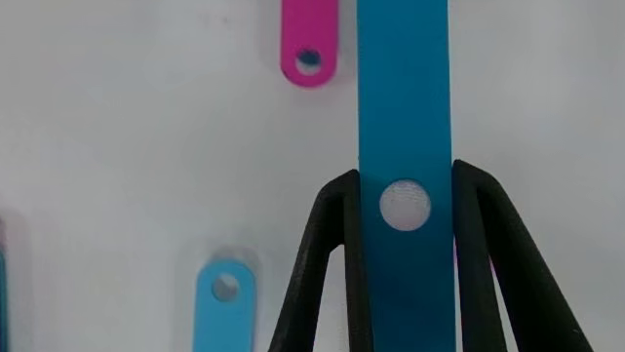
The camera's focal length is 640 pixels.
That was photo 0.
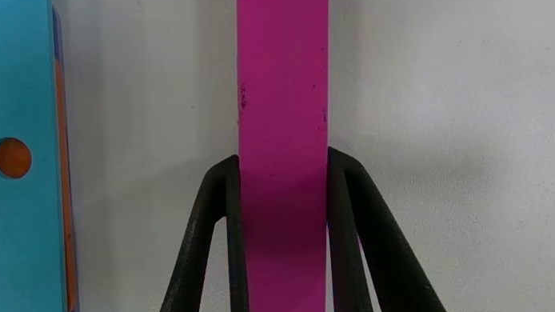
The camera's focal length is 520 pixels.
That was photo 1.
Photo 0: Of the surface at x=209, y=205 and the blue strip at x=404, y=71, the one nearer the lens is the blue strip at x=404, y=71.
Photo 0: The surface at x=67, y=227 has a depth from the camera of 0.235 m.
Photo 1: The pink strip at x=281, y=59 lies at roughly 0.153 m from the camera.
